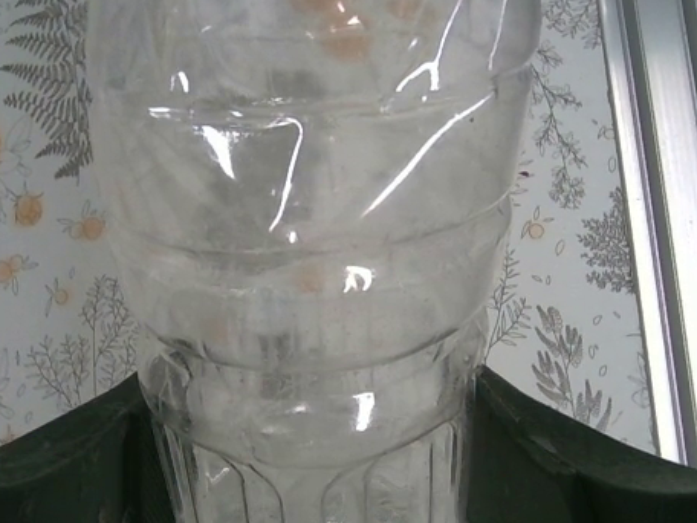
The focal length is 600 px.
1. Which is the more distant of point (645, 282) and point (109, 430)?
Point (645, 282)
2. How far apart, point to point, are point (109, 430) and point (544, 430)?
About 6.7 cm
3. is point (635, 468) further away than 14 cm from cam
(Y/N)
N
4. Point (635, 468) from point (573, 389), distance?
About 23.6 cm
